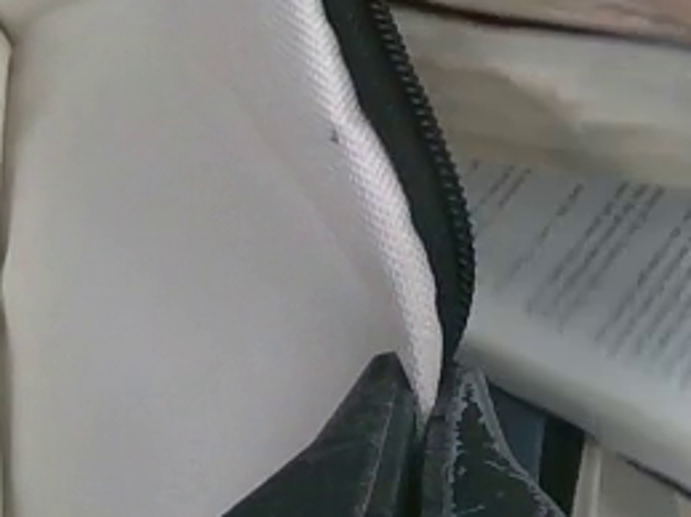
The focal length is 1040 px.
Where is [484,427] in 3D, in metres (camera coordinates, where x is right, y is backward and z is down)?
(0.016, -0.116, 0.019)

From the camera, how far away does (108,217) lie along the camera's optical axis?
0.224 metres

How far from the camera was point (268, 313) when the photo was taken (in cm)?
16.9

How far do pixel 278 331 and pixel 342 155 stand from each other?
1.70 inches

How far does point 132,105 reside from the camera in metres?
0.209

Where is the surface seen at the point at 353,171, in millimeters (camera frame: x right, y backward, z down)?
(1, -132, -11)

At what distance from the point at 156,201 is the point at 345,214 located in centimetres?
7.3

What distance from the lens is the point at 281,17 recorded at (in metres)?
0.141

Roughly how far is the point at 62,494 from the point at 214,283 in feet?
0.306

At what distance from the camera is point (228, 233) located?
17.8 cm

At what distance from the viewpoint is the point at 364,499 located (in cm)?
9.3

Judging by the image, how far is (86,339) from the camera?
0.776 feet

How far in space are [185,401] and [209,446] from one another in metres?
0.012

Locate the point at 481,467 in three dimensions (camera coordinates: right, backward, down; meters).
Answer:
(0.014, -0.103, 0.021)

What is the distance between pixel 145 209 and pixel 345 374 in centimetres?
7.4

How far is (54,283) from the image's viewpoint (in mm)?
252

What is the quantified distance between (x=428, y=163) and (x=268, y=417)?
60 mm

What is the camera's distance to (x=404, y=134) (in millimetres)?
132
